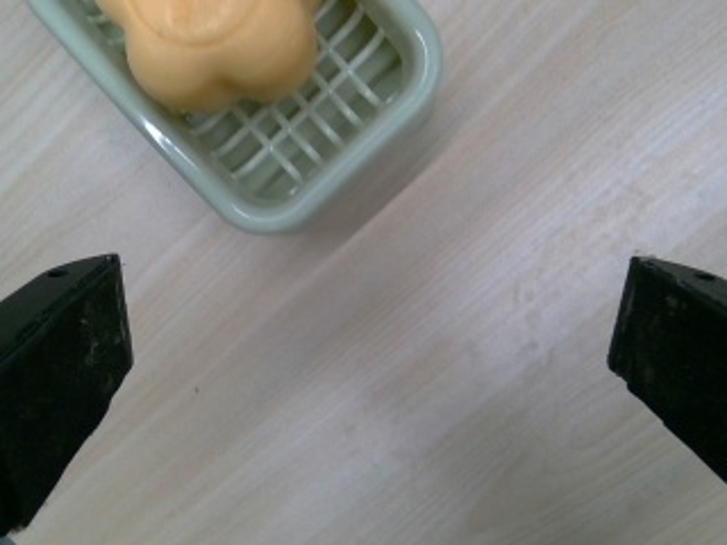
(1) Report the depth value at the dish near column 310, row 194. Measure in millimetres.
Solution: Looks like 147 mm.
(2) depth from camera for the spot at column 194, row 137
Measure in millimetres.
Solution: Around 164 mm.
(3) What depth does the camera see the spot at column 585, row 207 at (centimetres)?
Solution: Roughly 17.9 cm.
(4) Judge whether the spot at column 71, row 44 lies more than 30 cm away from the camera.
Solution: No.
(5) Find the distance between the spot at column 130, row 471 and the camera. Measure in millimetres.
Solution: That's 198 mm.
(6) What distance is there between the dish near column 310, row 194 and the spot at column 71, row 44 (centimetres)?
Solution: Best guess: 8.7 cm.
